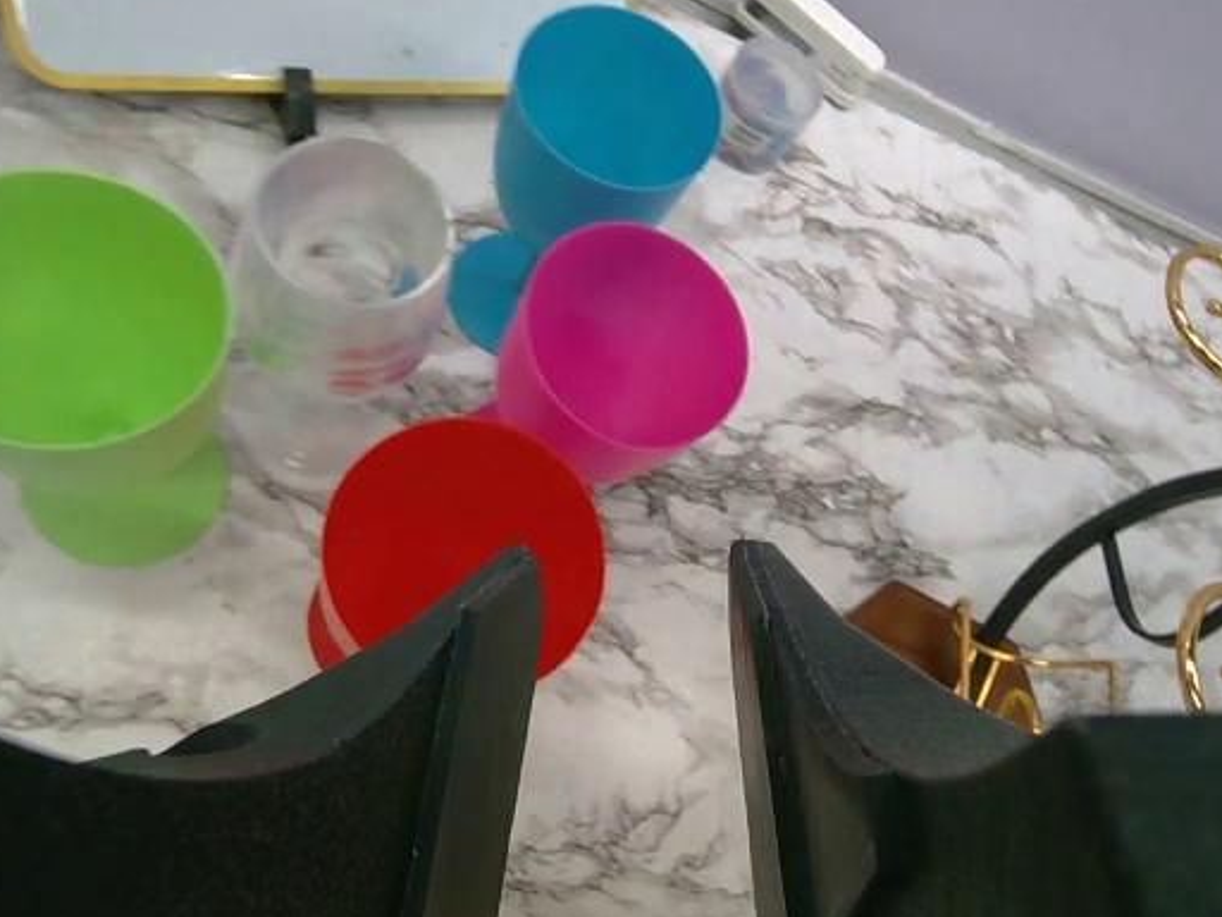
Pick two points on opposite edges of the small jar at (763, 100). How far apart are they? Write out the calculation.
Physical size ~ 7.4 cm
Edges: (726, 160), (795, 51)
Size in the image = sqrt((795 - 726)**2 + (160 - 51)**2) = 129 px
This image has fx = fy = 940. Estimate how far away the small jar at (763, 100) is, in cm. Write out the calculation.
Depth = focal length * physical size / size in the image = 940 * 7.4 / 129 = 53.9 cm
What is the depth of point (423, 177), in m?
0.29
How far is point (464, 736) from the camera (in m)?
0.09
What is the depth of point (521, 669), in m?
0.13
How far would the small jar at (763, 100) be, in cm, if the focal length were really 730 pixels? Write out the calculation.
Depth = focal length * physical size / size in the image = 730 * 7.4 / 129 = 41.9 cm
